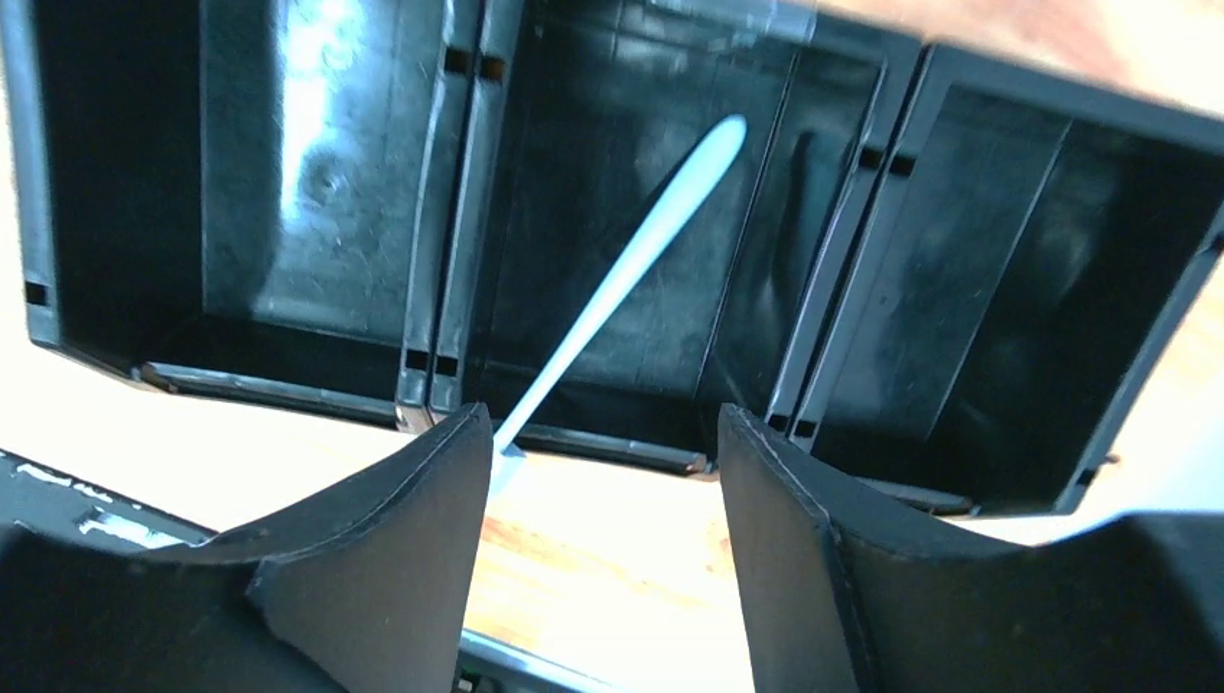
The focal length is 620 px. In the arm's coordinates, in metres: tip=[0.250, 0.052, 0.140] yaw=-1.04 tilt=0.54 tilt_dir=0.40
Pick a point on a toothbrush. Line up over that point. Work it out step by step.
Toothbrush: at (637, 259)
Spot straight below the gripper: (573, 287)
Error right in the image: about 0.025 m
Error up in the image: about 0.018 m
Image right, in the arm's axes = (cos(yaw), sin(yaw)) = (cos(-1.04), sin(-1.04)) = (0.506, -0.862)
Image up, in the arm's axes = (-sin(yaw), cos(yaw)) = (0.862, 0.506)
Move = error right * image right + error up * image up = 0.025 * (0.506, -0.862) + 0.018 * (0.862, 0.506) = (0.028, -0.012) m
New position = tip + move = (0.250, 0.052) + (0.028, -0.012) = (0.278, 0.040) m
Length of the move = sqrt(0.028^2 + (-0.012)^2) = 0.030 m
Already lined up (within 0.02 m)? 0.030 >= 0.02, so no
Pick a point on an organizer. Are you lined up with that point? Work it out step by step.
Organizer: at (445, 215)
Spot straight below the gripper: (573, 287)
Error right in the image: about -0.037 m
Error up in the image: about 0.041 m
Image right, in the arm's axes = (cos(yaw), sin(yaw)) = (cos(-1.04), sin(-1.04)) = (0.506, -0.862)
Image up, in the arm's axes = (-sin(yaw), cos(yaw)) = (0.862, 0.506)
Move = error right * image right + error up * image up = -0.037 * (0.506, -0.862) + 0.041 * (0.862, 0.506) = (0.017, 0.053) m
New position = tip + move = (0.250, 0.052) + (0.017, 0.053) = (0.267, 0.105) m
Length of the move = sqrt(0.017^2 + 0.053^2) = 0.056 m
Lined up (within 0.02 m)? 0.056 >= 0.02, so no
